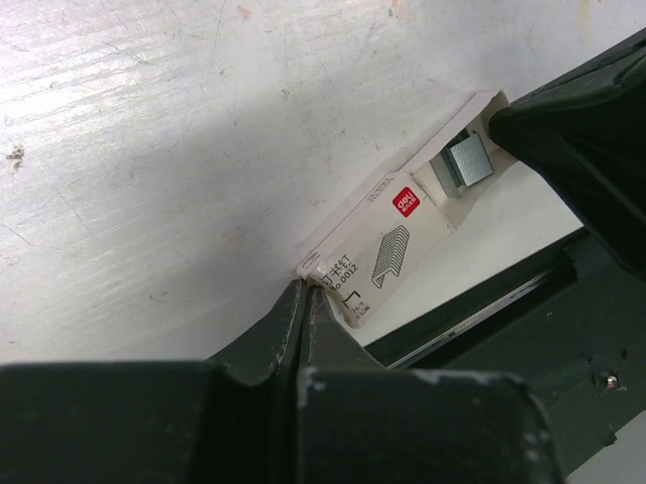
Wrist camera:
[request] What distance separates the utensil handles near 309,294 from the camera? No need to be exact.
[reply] Not in this picture.
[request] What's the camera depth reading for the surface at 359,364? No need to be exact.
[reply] Approximately 8 cm.
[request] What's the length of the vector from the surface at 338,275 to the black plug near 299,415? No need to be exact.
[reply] Not visible.
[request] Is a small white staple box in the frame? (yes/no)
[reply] Yes.
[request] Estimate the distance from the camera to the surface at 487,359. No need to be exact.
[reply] Approximately 20 cm.
